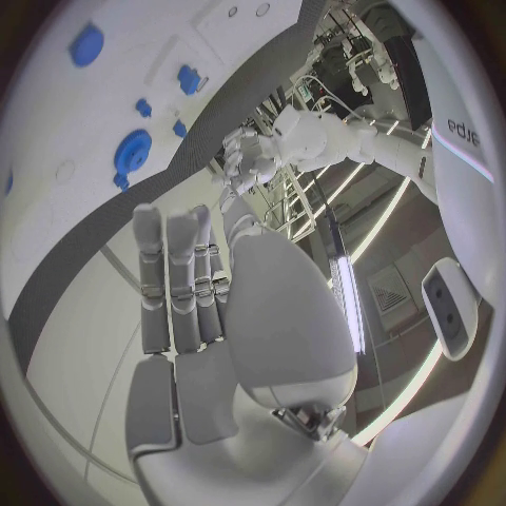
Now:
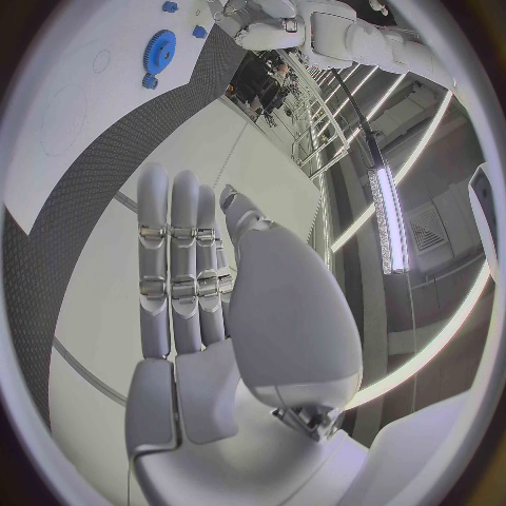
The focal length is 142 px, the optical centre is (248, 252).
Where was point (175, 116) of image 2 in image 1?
[151, 195]
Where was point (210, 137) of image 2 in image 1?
[187, 199]
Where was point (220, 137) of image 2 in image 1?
[197, 202]
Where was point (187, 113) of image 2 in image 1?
[163, 190]
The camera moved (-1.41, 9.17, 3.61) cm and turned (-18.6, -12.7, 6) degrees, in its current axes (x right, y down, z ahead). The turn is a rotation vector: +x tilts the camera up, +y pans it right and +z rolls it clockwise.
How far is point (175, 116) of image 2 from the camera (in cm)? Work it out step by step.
Match in image 1: (151, 195)
Lens distortion: too large to triangulate
Estimated depth ≈ 29.6 cm
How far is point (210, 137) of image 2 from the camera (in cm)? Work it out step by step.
Match in image 1: (187, 199)
Lens distortion: too large to triangulate
Estimated depth ≈ 102.1 cm
